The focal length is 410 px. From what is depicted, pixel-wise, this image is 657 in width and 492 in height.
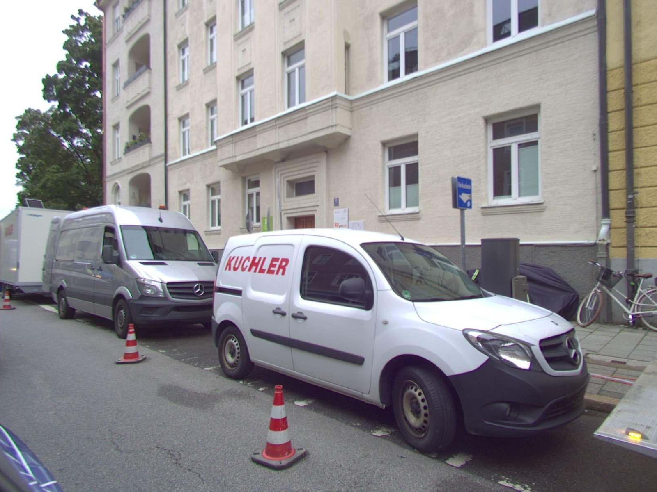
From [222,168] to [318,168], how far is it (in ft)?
17.3

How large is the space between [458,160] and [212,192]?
40.2 feet

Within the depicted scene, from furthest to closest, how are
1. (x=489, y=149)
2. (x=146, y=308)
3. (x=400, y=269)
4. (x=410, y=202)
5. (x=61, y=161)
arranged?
1. (x=61, y=161)
2. (x=410, y=202)
3. (x=489, y=149)
4. (x=146, y=308)
5. (x=400, y=269)

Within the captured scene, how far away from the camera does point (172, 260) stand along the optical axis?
7.90 m

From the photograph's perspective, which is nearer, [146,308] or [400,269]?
[400,269]

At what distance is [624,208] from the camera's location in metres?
7.32

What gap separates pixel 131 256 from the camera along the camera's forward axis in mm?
7671

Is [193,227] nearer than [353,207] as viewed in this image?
Yes

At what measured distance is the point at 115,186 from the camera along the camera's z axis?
89.0 ft

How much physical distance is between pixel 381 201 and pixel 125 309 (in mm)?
6964

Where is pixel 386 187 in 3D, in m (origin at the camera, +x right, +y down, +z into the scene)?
(1.64, -1.61, 11.49)

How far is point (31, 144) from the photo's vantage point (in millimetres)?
36524

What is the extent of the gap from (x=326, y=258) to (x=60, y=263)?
902 centimetres

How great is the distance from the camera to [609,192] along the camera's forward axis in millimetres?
7447

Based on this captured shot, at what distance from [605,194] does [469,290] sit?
491 centimetres

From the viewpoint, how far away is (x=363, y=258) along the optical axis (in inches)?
142

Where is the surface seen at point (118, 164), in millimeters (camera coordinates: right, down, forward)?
(-13418, -5099, 26591)

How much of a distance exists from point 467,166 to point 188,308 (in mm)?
6811

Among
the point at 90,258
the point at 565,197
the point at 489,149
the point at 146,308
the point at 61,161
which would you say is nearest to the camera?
the point at 146,308

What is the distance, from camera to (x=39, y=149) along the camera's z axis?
1494 inches

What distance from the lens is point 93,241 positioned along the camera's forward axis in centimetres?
868

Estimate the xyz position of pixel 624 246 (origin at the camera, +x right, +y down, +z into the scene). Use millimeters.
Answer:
(5404, 1, 7318)

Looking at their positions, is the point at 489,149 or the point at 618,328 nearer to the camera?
the point at 618,328
